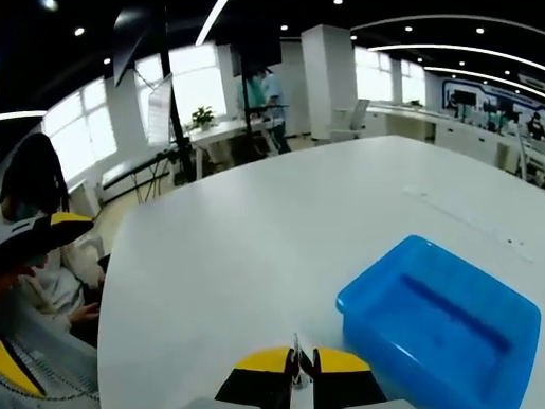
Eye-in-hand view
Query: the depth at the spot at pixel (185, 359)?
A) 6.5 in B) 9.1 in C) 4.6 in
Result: A
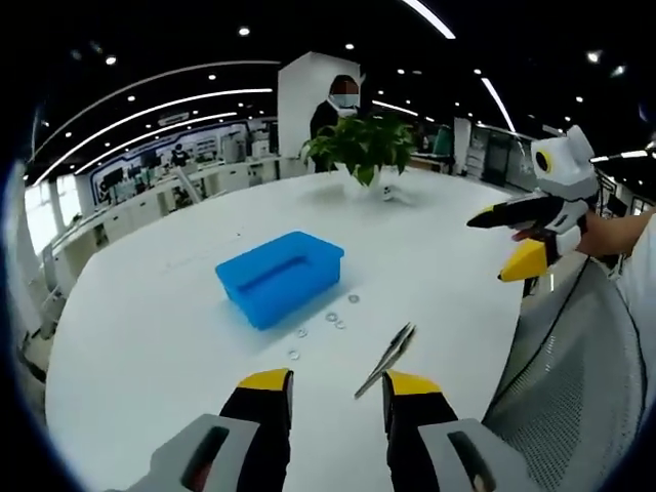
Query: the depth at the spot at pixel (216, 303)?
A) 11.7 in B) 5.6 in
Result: A
